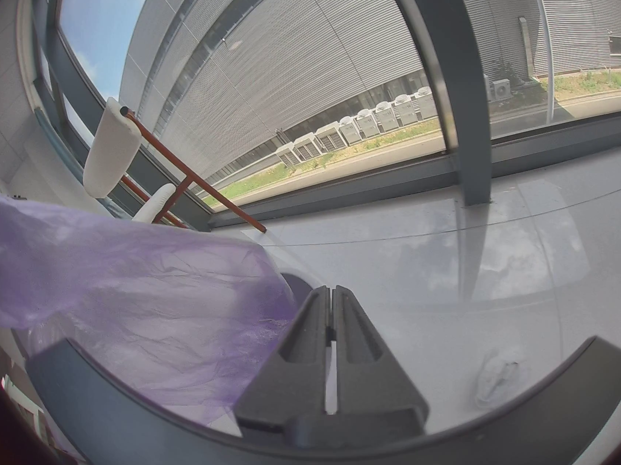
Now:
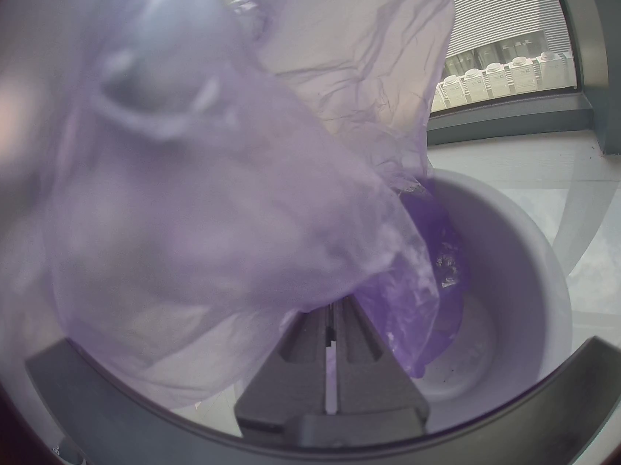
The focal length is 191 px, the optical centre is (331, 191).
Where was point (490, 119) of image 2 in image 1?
[370, 189]
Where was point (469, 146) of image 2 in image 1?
[357, 210]
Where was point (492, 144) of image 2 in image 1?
[374, 207]
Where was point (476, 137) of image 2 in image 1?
[363, 202]
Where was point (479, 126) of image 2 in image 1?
[363, 194]
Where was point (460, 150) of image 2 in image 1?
[351, 214]
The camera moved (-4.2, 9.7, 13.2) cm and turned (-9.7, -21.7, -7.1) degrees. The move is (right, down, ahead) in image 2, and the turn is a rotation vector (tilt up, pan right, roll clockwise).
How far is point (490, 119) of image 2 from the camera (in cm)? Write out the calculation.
Same point in image 1: (370, 189)
Lens distortion: too large to triangulate
Estimated depth ~ 34.5 cm
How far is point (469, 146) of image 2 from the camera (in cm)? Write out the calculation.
Same point in image 1: (357, 210)
Lens distortion: too large to triangulate
Estimated depth ~ 40.7 cm
